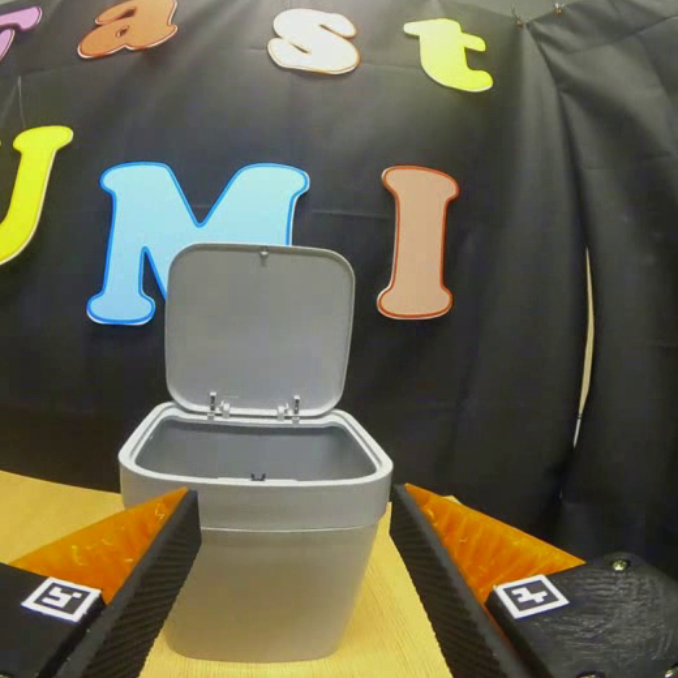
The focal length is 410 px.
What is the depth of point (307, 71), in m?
0.66
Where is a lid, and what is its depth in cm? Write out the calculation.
Pixel: (260, 324)
Endpoints: (165, 322), (349, 338)
Apparent size = sqrt((349 - 165)^2 + (338 - 322)^2) = 185 px
Physical size: about 19.5 cm
Depth = focal length * physical size / apparent size = 410 * 19.5 / 185 = 43.2 cm
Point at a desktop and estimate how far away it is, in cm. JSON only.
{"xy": [4, 507], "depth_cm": 50.5}
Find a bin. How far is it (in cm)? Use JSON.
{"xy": [260, 540], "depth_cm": 25.8}
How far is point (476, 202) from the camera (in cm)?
71.3
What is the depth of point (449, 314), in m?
0.73
